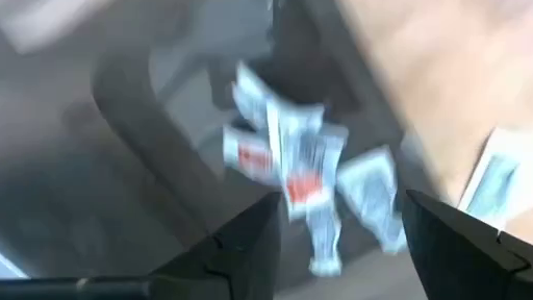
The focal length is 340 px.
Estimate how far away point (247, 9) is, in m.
0.160
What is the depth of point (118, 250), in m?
0.203
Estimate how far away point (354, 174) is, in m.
0.190
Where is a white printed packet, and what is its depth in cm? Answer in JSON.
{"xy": [247, 151], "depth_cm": 18.5}
